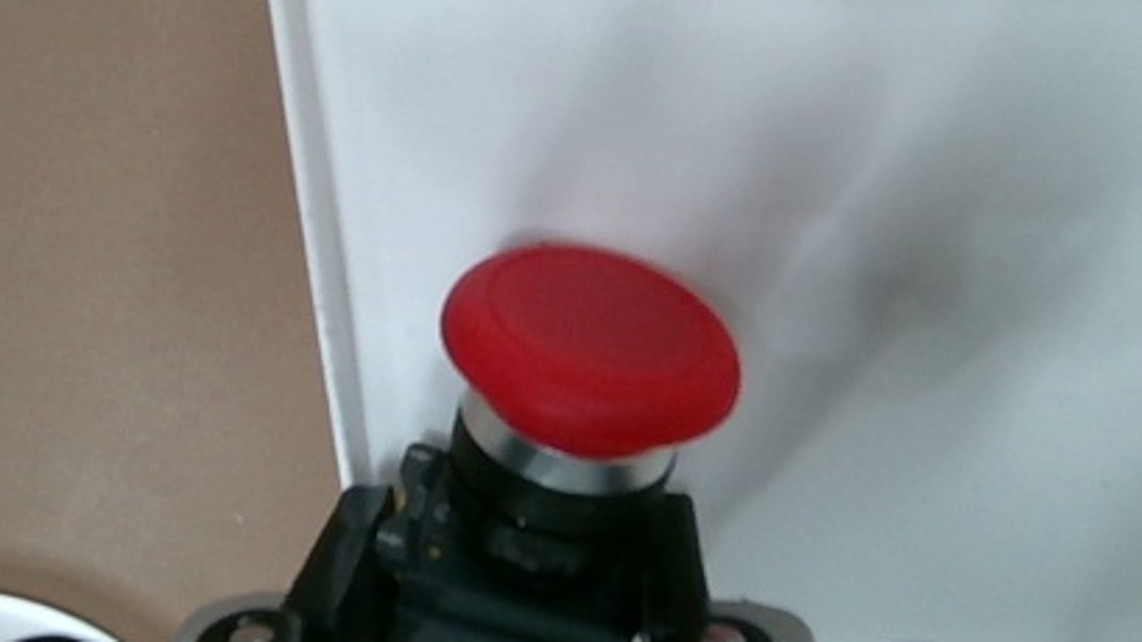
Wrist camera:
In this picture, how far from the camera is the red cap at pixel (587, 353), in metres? 0.138 m.
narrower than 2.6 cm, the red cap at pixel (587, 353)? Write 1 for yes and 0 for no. 0
